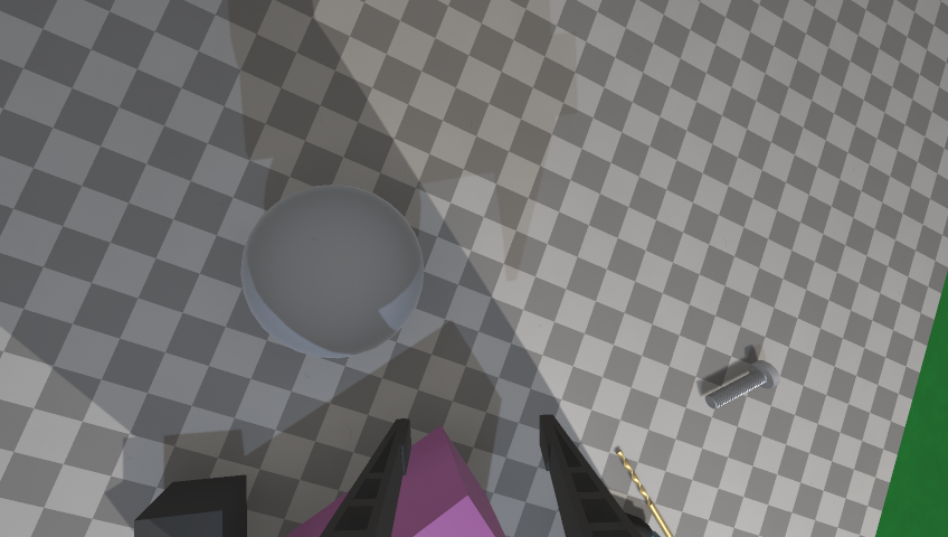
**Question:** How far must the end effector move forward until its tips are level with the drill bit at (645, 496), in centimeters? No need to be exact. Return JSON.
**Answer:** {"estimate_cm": 6}

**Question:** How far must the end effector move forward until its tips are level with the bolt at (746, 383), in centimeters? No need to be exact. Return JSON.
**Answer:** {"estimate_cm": 8}

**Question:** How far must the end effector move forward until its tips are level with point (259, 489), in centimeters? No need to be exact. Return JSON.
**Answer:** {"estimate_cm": 3}

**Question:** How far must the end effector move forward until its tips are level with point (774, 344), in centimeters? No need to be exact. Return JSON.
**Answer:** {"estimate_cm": 10}

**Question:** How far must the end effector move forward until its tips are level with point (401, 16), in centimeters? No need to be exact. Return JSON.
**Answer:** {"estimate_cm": 10}

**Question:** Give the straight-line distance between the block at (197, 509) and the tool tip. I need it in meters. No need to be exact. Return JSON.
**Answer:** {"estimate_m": 0.11}

